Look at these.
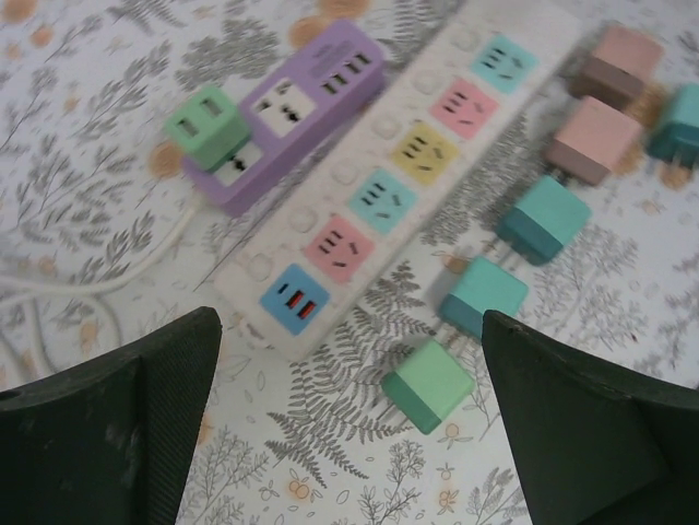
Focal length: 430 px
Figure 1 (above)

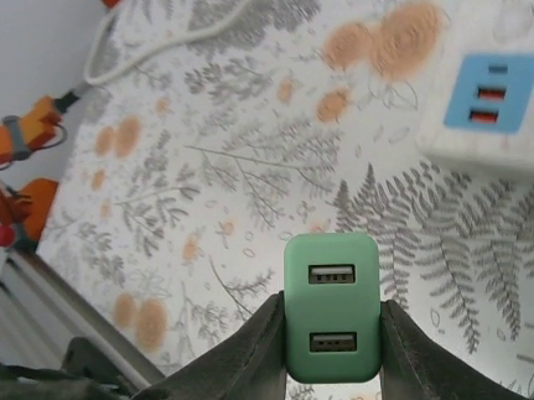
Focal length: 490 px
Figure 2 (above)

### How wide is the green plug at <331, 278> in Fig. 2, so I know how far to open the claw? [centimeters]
2.5 centimeters

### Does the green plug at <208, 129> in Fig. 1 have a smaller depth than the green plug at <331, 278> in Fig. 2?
no

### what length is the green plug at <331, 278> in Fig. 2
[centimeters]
3.9 centimeters

